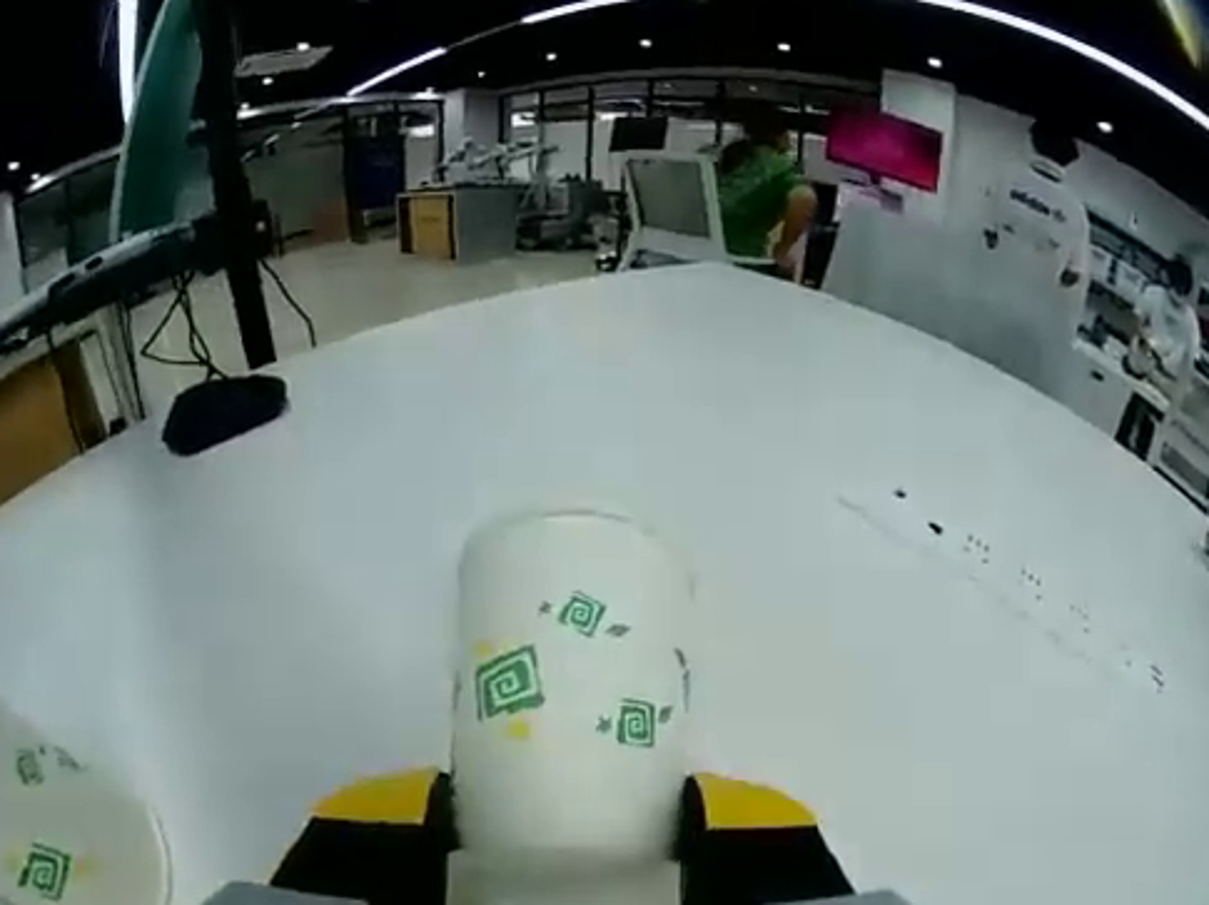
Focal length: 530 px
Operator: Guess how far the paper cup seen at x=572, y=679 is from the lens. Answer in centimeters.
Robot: ~10.0 centimeters
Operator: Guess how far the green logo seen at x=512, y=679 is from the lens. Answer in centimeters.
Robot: ~10.3 centimeters
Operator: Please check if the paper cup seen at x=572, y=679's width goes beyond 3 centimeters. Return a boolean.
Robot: true
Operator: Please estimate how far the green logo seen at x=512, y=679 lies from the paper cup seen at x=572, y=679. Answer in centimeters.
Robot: ~1.2 centimeters
